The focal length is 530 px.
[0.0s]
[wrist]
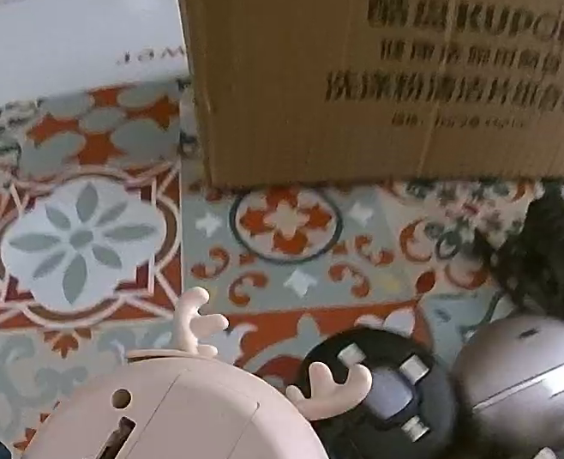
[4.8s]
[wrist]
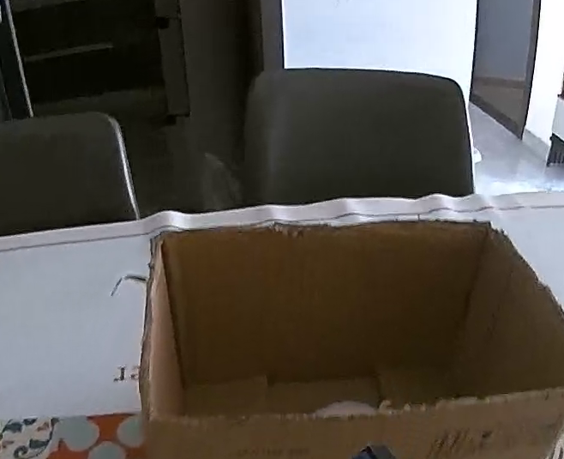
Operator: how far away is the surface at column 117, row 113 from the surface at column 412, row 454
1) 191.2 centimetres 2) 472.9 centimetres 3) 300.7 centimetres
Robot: 3)
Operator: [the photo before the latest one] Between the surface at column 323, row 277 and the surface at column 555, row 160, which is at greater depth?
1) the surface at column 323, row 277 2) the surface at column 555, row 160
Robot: 2)
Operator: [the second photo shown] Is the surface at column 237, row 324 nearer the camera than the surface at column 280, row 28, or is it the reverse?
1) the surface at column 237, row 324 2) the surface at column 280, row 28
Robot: 1)
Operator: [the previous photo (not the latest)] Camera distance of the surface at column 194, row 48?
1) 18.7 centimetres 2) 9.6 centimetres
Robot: 1)
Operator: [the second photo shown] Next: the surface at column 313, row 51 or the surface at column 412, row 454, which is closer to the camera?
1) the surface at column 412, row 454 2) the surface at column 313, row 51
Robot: 1)
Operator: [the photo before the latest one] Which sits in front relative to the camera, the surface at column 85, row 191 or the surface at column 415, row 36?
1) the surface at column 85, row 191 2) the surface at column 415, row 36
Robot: 2)
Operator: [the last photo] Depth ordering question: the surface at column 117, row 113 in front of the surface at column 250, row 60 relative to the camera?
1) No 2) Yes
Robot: 1)
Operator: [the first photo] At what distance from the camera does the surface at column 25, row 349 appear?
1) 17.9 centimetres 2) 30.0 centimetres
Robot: 1)
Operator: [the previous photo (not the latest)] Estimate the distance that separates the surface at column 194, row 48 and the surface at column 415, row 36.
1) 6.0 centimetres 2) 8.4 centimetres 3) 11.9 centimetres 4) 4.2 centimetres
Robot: 2)
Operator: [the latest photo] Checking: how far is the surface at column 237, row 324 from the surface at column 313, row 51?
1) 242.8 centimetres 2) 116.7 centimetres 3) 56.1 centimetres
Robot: 2)
